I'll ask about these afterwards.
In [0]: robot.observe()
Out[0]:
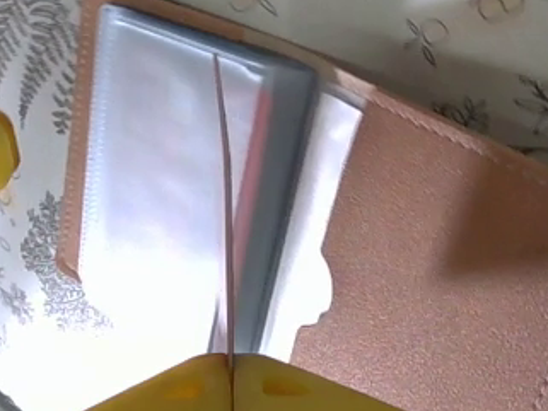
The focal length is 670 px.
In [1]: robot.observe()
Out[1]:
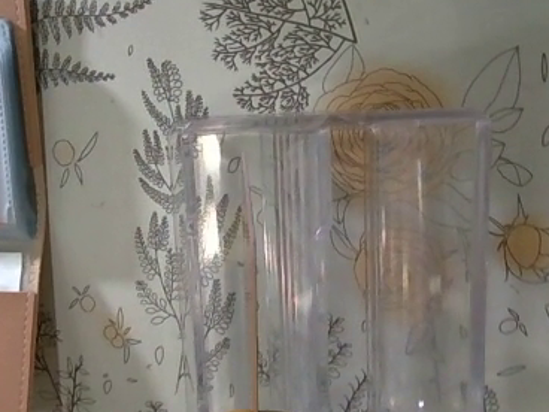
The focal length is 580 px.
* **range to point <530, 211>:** 176 mm
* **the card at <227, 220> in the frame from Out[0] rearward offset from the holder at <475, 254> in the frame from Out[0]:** 30 mm
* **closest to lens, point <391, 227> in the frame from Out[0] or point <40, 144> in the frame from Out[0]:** point <391, 227> in the frame from Out[0]
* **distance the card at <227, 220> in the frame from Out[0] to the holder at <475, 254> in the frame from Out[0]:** 60 mm
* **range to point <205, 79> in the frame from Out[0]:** 164 mm
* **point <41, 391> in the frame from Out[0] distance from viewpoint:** 283 mm
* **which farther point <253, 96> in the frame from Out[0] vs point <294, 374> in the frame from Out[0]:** point <253, 96> in the frame from Out[0]
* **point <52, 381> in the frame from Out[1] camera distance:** 205 mm
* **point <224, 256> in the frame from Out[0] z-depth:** 175 mm
